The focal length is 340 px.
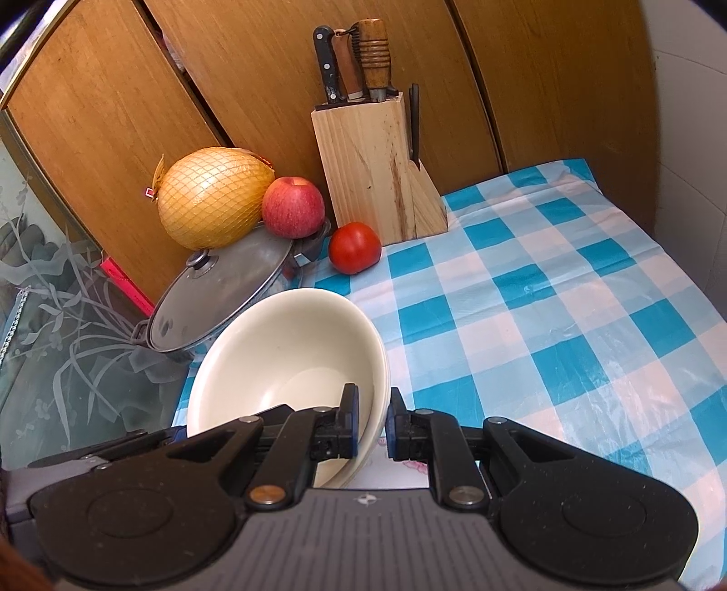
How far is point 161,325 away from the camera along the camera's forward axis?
40.8 cm

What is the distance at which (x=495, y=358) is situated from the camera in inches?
11.33

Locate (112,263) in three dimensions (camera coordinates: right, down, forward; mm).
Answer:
(-619, -128, 651)

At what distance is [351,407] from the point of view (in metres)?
0.112

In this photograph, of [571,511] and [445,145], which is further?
[445,145]

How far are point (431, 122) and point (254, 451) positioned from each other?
0.493 metres

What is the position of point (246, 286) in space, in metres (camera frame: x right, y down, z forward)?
(-0.140, -0.035, 0.378)

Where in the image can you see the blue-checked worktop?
[545,318]

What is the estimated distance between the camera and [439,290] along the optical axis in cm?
37.7

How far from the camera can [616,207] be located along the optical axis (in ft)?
1.145

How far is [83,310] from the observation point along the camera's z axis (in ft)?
1.985

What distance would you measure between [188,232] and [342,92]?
0.266 m

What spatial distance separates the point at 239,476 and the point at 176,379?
3.073ft

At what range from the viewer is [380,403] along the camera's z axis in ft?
0.401

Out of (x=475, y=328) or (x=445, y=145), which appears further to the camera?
(x=445, y=145)

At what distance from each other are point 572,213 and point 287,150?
16.27 inches

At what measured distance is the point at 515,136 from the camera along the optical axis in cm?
44.0

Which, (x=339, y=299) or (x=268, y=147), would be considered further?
(x=268, y=147)
